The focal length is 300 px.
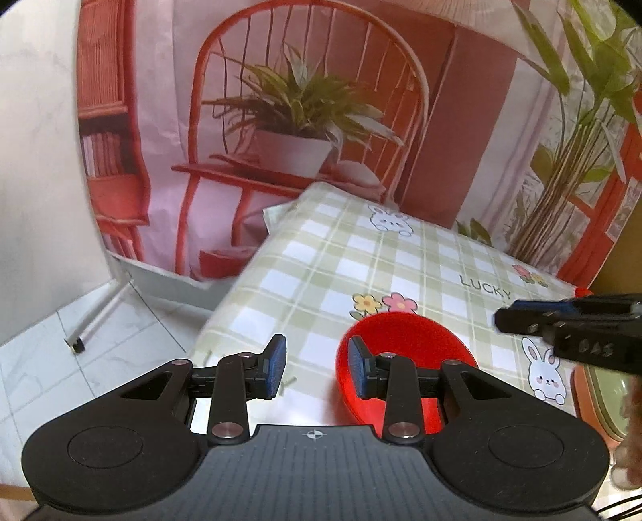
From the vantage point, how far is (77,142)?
0.50 meters

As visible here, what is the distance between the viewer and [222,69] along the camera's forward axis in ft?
1.25

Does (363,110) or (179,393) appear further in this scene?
(363,110)

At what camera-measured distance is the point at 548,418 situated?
0.05m

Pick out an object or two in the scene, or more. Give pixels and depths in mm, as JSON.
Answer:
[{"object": "checked counter", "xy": [361, 265], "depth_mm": 345}, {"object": "printed flowers", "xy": [383, 303], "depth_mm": 302}]

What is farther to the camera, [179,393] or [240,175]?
[240,175]

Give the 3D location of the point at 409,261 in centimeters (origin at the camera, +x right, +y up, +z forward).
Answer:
(11.5, 0.8, 37.1)

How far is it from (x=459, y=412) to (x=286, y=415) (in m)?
0.16

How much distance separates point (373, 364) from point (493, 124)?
1.462 feet

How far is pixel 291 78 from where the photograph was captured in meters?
0.39

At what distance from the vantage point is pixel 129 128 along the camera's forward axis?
443mm

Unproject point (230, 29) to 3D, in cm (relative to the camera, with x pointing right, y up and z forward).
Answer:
(-12.9, 35.4, 32.7)

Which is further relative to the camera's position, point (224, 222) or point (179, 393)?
point (224, 222)

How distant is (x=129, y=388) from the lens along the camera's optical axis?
2.70 inches

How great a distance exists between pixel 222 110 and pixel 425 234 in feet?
1.27

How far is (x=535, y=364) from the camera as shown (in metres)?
0.26

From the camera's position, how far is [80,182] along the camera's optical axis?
1.916 feet

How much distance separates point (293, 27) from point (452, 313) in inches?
17.05
